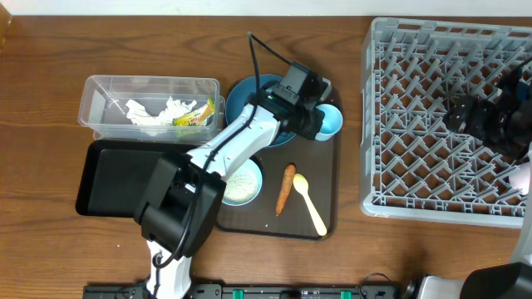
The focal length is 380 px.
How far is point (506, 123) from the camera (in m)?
0.587
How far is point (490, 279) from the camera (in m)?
0.437
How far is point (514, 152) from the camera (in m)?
0.644
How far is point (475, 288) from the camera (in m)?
0.463
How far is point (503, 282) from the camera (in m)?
0.408
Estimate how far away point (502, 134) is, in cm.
59.9
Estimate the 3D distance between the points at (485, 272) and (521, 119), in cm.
21.3
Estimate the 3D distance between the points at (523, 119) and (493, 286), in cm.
22.9
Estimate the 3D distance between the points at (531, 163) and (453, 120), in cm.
19.1
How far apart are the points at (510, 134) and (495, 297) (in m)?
0.279
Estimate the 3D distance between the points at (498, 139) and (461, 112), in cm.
7.4
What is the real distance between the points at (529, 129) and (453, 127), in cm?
16.0
